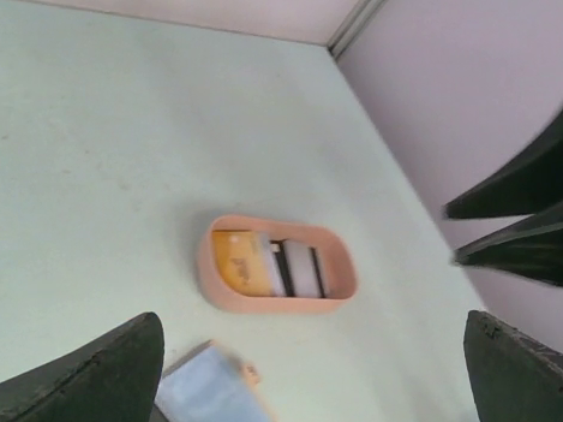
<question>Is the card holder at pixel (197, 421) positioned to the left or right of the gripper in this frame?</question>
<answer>left</answer>
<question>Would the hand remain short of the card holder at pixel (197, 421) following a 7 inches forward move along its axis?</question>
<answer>no</answer>
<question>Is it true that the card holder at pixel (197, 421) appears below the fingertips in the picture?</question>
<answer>yes</answer>
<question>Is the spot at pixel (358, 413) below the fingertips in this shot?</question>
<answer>yes</answer>
